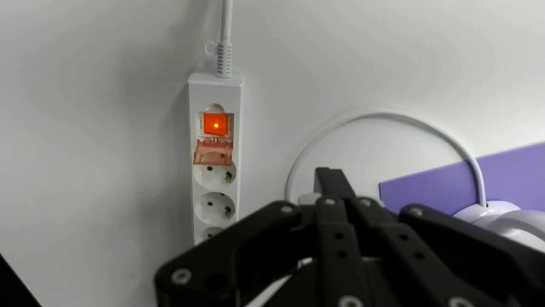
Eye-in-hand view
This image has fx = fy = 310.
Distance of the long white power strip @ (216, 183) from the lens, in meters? Depth: 0.310 m.
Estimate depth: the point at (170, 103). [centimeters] Somewhere near 30.9 cm.
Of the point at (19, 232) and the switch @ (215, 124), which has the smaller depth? Should be the switch @ (215, 124).
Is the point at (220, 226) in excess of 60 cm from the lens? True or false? false
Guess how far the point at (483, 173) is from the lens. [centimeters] Maybe 36.8 cm.
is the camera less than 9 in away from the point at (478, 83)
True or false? false
